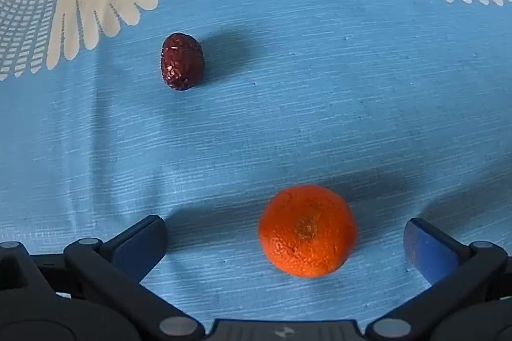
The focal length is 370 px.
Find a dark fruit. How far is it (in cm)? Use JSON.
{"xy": [182, 63], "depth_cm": 16.6}
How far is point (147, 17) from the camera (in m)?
0.20
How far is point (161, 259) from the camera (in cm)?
13.1
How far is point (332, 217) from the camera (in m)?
0.13
